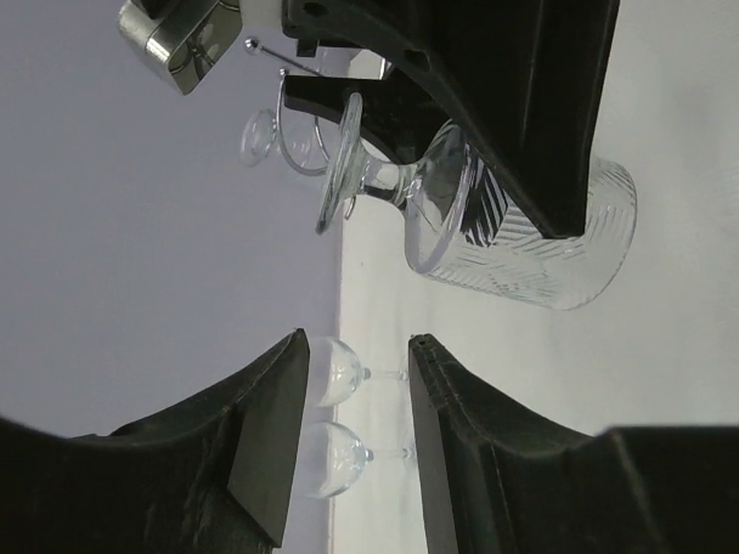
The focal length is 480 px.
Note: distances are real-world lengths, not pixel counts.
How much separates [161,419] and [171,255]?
1.967ft

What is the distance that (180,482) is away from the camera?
68mm

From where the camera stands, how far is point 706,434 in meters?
0.036

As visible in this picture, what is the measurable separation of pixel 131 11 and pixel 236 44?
653 mm

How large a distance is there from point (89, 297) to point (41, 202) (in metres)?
0.120

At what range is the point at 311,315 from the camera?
75.5cm

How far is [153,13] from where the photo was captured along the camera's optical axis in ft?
0.546

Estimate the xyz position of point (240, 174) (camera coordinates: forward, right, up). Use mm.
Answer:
(717, -194, 154)

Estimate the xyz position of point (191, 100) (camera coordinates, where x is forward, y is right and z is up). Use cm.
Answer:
(68.6, -25.6, 25.4)

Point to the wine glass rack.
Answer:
[280, 108]

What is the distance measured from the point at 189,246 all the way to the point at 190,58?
1.627ft

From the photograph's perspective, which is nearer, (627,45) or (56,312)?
(627,45)

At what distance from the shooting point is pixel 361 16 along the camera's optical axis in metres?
0.138

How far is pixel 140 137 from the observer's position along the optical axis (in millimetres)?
632

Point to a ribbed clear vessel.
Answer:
(552, 249)

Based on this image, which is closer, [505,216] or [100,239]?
[505,216]

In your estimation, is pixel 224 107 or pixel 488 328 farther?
pixel 224 107

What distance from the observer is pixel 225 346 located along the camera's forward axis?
0.657m

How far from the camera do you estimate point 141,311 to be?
596 millimetres
